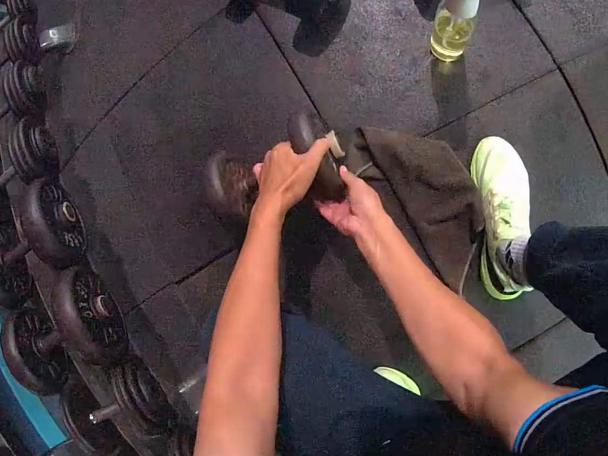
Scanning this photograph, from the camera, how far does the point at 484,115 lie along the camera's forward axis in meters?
0.547

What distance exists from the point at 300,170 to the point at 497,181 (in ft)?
1.084

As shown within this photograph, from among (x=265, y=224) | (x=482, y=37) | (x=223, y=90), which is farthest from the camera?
(x=223, y=90)

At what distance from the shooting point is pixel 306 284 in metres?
0.686

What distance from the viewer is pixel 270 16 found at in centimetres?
62.1

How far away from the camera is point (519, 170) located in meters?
0.500

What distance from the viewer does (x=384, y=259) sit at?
41.6cm

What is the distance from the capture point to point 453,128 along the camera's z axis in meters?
0.561

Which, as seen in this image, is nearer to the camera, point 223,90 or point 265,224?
point 265,224

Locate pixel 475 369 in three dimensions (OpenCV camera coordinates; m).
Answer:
(0.175, 0.149, 0.291)

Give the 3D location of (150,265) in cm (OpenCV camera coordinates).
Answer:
(-32.1, 7.6, 63.6)

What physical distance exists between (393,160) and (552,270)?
1.144 ft

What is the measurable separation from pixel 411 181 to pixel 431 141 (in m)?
0.086

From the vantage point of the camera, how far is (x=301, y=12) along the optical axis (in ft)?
1.974

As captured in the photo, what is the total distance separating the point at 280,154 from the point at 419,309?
0.290 metres

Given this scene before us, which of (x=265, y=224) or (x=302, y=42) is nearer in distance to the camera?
(x=265, y=224)

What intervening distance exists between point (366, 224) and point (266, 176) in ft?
0.534

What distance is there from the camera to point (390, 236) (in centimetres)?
43.2

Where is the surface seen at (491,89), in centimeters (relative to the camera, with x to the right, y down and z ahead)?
(35.6, -27.5, 53.1)

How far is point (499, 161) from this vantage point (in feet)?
1.611

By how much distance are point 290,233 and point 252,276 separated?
0.335 meters

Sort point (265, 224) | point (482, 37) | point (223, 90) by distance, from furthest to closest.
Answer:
point (223, 90)
point (482, 37)
point (265, 224)

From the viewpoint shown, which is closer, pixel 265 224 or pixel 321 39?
pixel 265 224
